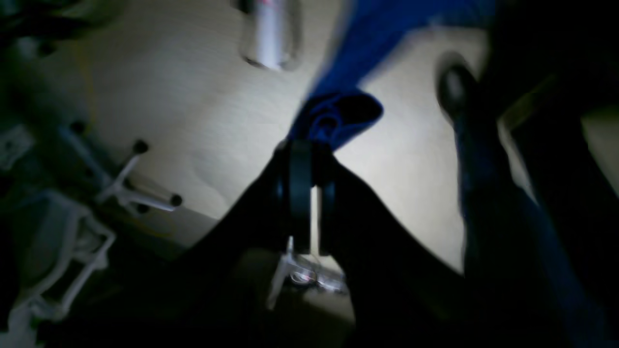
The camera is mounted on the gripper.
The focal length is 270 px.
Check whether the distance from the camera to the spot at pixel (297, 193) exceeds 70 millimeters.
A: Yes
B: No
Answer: A: Yes
